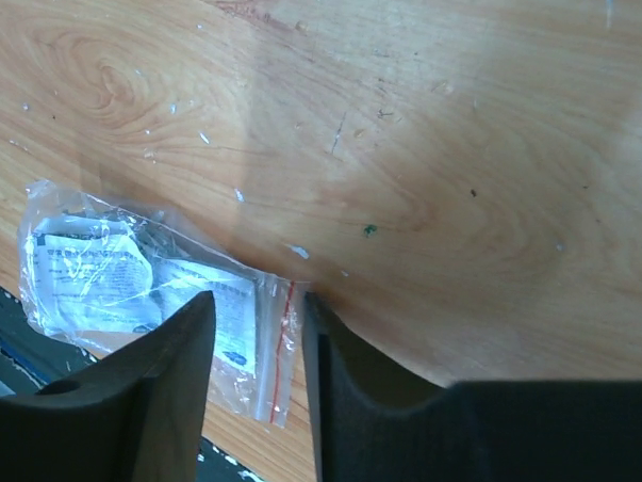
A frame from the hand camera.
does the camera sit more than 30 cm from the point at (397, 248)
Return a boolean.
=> False
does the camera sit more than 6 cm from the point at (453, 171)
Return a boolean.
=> True
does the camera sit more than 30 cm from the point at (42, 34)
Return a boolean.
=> False
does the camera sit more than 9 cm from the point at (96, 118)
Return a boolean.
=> True
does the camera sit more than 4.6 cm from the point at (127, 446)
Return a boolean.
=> True
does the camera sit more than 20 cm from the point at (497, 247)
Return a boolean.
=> False
